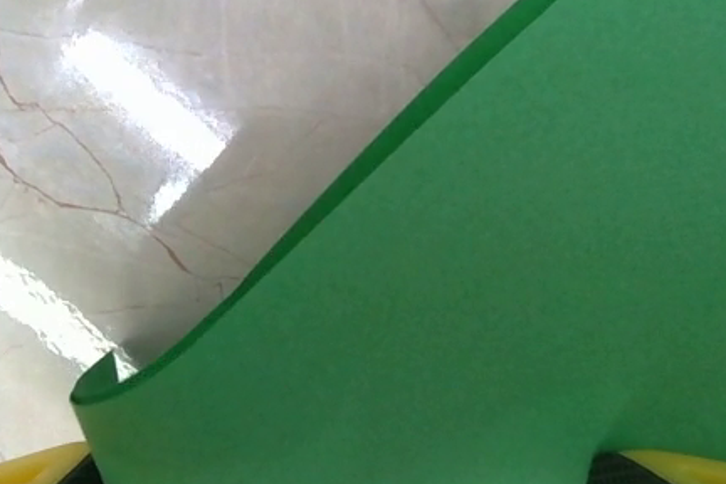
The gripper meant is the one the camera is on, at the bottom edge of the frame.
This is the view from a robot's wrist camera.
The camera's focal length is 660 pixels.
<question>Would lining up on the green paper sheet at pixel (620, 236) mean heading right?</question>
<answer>Yes</answer>
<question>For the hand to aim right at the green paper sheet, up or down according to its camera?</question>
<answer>up</answer>
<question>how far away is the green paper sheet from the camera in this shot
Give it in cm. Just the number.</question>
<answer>7.5</answer>
